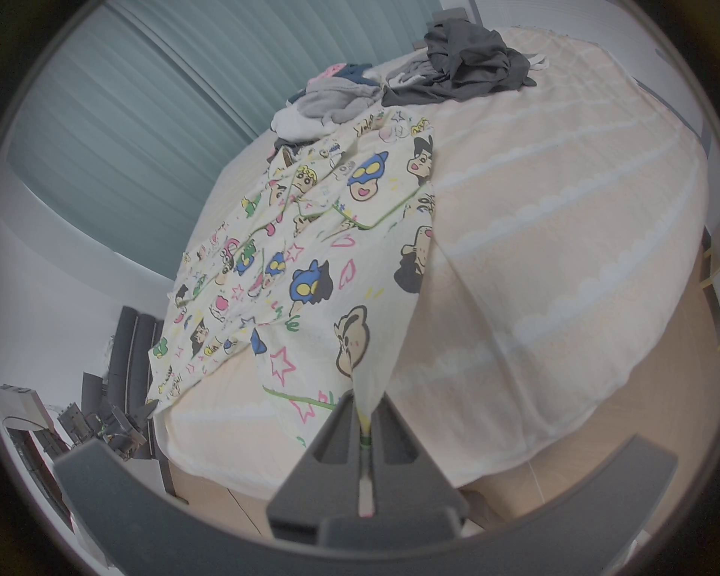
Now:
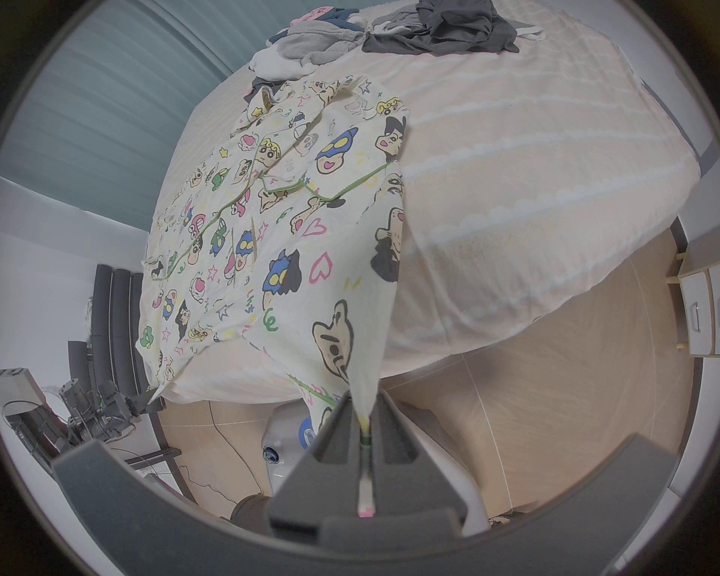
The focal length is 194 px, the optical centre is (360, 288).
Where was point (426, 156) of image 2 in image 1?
[487, 219]
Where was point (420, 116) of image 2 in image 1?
[466, 167]
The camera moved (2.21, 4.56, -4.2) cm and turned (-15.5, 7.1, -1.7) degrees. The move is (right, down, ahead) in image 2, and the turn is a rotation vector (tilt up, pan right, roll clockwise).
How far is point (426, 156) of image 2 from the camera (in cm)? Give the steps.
In image 1: (487, 219)
Lens distortion: too large to triangulate
Depth by eye ≈ 17.2 cm
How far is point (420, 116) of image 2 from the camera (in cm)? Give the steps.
In image 1: (466, 167)
Lens distortion: too large to triangulate
Depth by eye ≈ 18.3 cm
